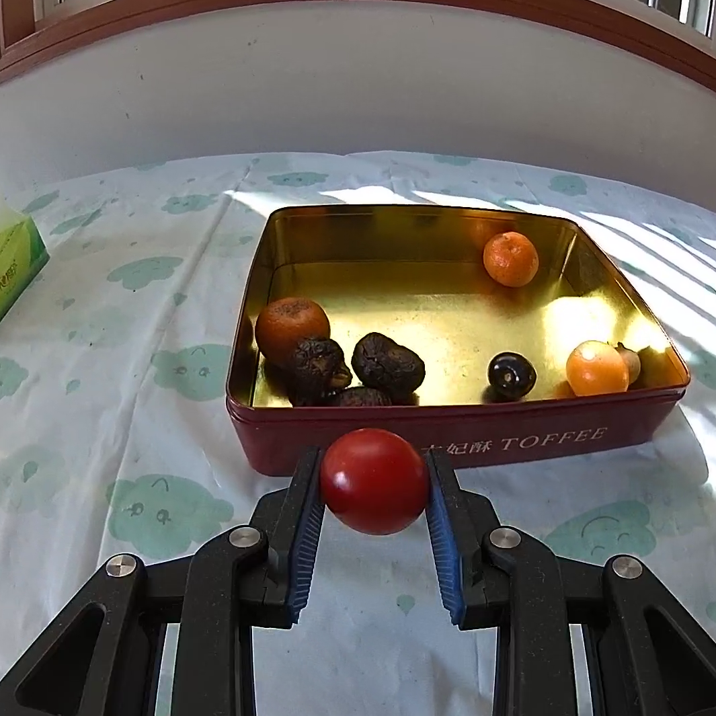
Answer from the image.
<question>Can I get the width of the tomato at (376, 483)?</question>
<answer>3.0 centimeters</answer>
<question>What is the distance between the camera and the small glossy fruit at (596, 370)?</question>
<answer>20.8 centimeters</answer>
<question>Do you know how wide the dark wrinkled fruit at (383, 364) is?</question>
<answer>3.8 centimeters</answer>
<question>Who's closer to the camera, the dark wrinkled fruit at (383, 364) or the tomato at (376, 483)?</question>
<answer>The tomato</answer>
